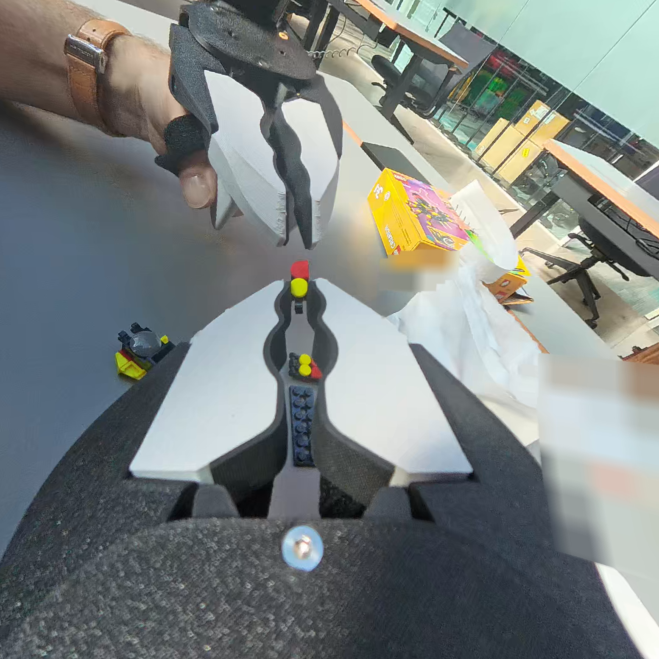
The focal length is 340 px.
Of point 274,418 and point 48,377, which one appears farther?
point 48,377

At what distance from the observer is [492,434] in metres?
0.075

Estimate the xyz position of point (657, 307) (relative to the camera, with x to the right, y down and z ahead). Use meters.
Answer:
(3.044, -0.223, 3.489)

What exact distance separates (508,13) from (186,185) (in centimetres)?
473.5

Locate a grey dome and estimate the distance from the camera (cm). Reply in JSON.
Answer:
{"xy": [141, 349], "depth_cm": 17.3}

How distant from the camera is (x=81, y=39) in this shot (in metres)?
0.190

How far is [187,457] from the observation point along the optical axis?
64 millimetres

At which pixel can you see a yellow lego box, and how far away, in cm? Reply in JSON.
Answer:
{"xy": [414, 213], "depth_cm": 36.1}

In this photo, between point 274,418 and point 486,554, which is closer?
point 486,554

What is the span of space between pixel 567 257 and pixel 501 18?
248.4cm

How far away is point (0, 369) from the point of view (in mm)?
151

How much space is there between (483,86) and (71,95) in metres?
4.662

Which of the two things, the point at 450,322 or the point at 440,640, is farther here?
the point at 450,322

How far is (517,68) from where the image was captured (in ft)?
11.247

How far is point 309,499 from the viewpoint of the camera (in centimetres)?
19.0

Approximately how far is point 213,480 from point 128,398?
29 millimetres

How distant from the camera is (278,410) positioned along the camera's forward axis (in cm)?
7.5

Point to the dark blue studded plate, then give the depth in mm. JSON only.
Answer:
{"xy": [302, 424], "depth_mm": 212}

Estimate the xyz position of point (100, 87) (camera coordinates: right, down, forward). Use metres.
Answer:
(-0.152, -0.160, 0.205)

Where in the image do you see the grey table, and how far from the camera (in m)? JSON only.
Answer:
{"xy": [26, 257], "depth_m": 0.186}

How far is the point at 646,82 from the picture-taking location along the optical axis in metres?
2.812
